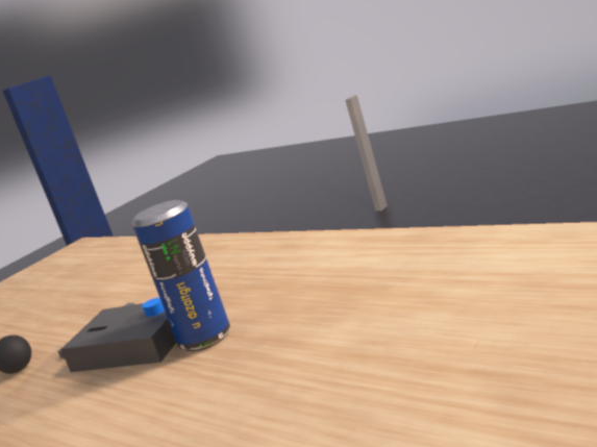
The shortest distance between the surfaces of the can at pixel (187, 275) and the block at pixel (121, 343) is 0.5 cm.
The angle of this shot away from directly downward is 72°.
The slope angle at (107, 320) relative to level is 0°.
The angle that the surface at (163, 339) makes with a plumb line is 0°.
